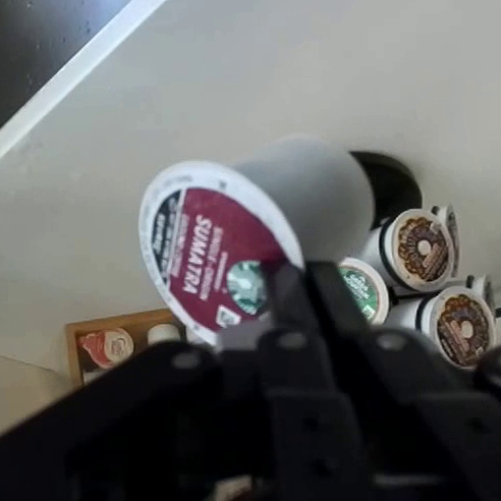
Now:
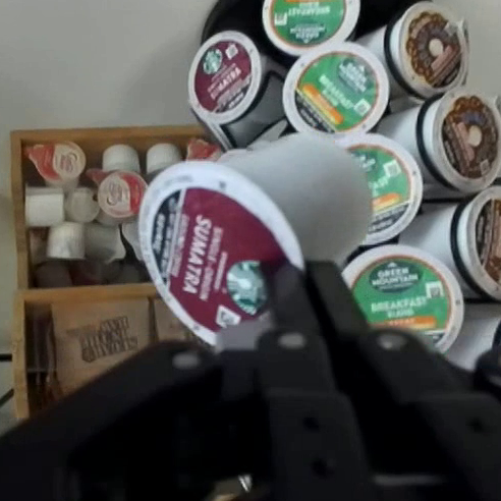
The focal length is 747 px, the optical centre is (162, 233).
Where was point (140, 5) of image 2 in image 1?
hidden
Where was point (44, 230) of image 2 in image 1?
hidden
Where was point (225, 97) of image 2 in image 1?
hidden
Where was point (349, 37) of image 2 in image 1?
hidden
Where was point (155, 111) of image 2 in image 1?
hidden
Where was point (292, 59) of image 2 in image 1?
hidden
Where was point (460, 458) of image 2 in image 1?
on the gripper
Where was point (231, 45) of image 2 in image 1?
hidden
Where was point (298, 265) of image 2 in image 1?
on the gripper
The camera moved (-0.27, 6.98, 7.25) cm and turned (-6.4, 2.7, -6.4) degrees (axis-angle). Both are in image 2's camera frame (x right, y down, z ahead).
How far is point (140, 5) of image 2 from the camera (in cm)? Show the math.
In image 1: hidden, so can't triangulate
Depth by eye ≈ 45.4 cm
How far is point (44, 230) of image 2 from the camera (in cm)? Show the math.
In image 1: hidden, so can't triangulate
Depth by eye ≈ 56.3 cm
